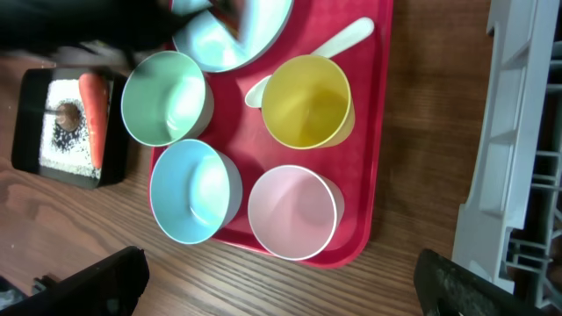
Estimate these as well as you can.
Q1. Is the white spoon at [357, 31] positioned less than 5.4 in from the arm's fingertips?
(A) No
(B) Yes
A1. (A)

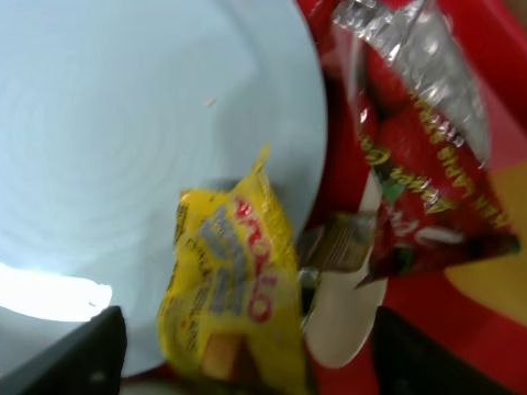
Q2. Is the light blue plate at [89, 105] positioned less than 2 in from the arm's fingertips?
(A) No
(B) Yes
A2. (A)

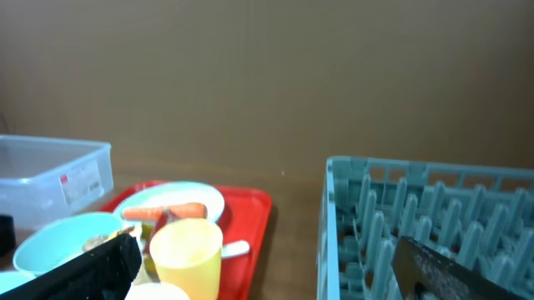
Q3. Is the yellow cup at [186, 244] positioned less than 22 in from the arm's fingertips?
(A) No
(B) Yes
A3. (B)

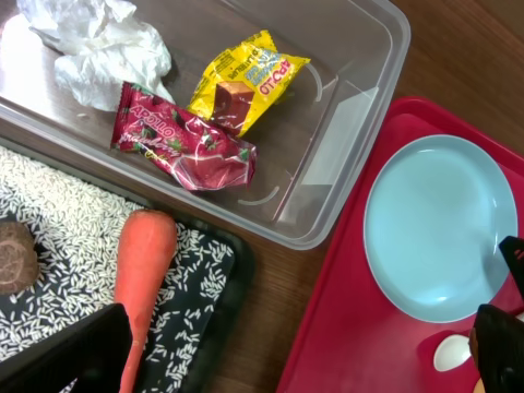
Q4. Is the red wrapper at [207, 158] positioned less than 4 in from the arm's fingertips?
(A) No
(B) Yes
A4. (A)

